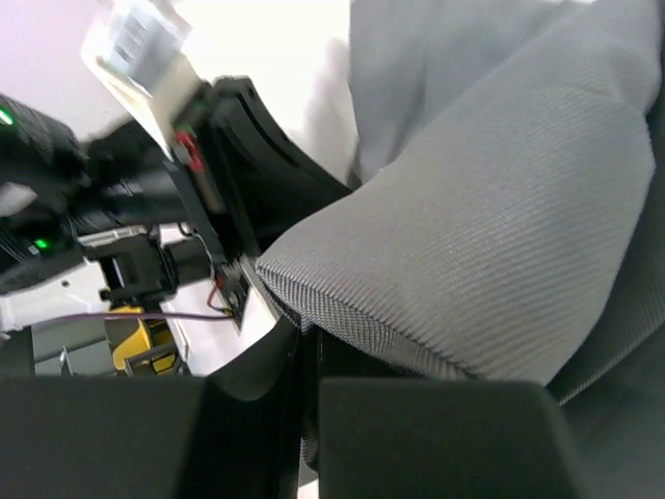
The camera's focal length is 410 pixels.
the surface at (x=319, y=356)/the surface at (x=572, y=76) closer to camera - the surface at (x=319, y=356)
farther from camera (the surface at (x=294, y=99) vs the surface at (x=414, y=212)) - the surface at (x=294, y=99)
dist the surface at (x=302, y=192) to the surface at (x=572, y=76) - 0.15 m
